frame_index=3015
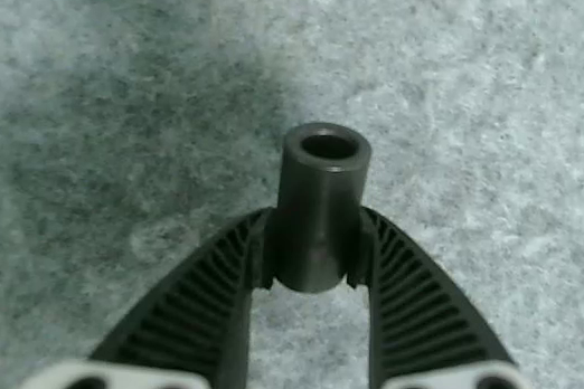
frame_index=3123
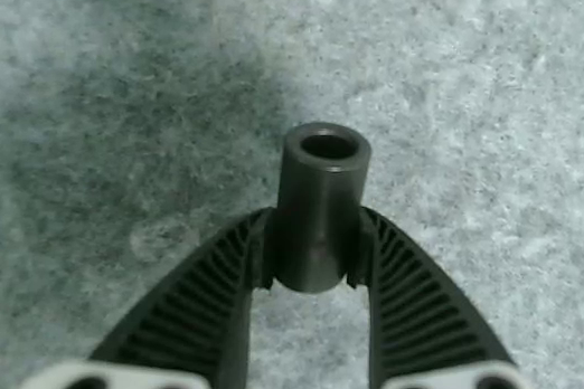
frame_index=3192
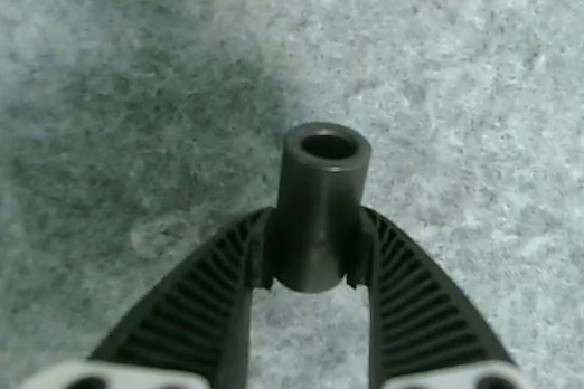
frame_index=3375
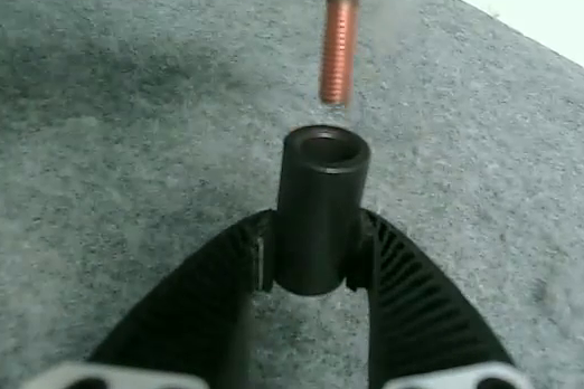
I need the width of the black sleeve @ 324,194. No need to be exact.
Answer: 2 centimetres
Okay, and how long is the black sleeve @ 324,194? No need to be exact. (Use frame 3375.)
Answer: 4 centimetres
